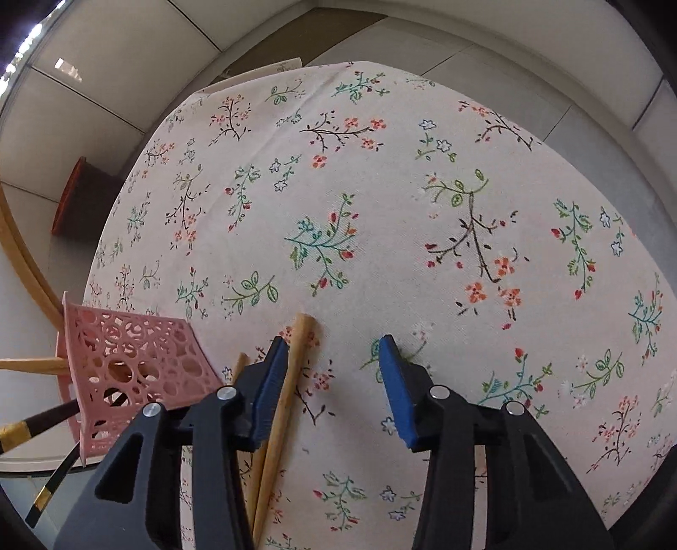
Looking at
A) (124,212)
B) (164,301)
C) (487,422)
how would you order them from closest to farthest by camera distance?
(487,422) < (164,301) < (124,212)

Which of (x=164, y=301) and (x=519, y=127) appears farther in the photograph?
(x=164, y=301)

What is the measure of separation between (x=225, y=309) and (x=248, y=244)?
46 millimetres

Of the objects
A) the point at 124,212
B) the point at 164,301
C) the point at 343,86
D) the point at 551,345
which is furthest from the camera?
the point at 124,212

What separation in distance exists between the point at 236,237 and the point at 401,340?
0.405 ft

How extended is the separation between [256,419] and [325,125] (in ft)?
0.574

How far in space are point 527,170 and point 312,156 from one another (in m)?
0.134

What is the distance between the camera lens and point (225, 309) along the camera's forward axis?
16.1 centimetres

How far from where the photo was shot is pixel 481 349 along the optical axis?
10.8 cm

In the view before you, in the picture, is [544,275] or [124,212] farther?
[124,212]

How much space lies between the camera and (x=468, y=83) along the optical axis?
1.266 ft

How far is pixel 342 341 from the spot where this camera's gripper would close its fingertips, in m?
0.006

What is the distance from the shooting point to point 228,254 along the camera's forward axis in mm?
167

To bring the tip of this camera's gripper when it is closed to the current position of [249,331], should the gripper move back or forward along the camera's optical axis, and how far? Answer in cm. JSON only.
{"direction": "forward", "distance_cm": 2.3}

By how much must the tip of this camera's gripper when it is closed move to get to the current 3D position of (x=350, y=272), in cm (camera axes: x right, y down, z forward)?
(0.7, -4.0, 0.7)

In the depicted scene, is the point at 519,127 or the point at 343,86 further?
the point at 343,86

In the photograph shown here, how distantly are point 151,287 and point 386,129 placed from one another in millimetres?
229

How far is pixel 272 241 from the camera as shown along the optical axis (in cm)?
15.6

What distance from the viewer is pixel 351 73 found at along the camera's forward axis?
0.522 ft

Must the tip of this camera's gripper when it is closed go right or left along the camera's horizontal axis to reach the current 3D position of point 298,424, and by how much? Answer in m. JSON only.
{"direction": "left", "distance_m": 0.021}

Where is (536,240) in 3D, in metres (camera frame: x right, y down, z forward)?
(0.105, -0.021, 0.104)

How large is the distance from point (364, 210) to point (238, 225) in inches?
3.42

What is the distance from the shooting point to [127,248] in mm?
214

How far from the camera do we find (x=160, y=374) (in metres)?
0.117

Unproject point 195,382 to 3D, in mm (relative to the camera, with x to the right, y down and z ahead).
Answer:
(-85, 63, 136)

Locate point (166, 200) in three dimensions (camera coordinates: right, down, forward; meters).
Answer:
(-0.159, -0.075, 0.201)

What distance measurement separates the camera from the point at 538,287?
0.331 feet
